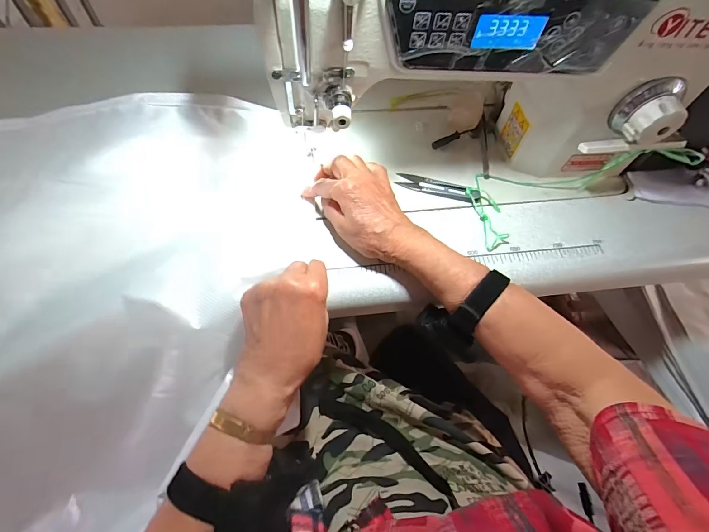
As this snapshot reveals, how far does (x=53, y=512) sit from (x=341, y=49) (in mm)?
502

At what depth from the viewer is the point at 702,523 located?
0.177 m

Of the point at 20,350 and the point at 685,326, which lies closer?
the point at 20,350

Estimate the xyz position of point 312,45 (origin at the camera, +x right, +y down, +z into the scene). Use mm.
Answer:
(-33, -176, 282)

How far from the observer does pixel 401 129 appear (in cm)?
46.9

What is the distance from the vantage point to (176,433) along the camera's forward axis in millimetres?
335

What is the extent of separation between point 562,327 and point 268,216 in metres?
0.300

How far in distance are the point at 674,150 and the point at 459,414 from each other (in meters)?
0.385

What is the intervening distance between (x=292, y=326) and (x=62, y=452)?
0.263 meters

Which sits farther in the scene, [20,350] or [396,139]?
[396,139]

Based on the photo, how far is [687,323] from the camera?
49.1cm

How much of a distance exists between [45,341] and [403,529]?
1.067ft

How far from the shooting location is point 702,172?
40.7cm

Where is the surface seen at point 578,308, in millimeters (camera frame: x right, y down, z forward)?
(626, 119, 981)

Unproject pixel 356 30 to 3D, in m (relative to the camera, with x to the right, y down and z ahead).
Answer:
(0.002, -0.182, 0.273)

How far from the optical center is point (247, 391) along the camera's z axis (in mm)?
268

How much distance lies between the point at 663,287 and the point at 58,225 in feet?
2.440

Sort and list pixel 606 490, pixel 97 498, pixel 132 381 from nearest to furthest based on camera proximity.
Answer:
1. pixel 606 490
2. pixel 132 381
3. pixel 97 498

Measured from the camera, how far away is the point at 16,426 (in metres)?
0.302

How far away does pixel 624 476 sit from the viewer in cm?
21.7

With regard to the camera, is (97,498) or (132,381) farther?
(97,498)

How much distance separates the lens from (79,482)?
34.4 cm

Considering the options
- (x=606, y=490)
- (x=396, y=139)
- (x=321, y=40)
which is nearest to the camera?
(x=606, y=490)
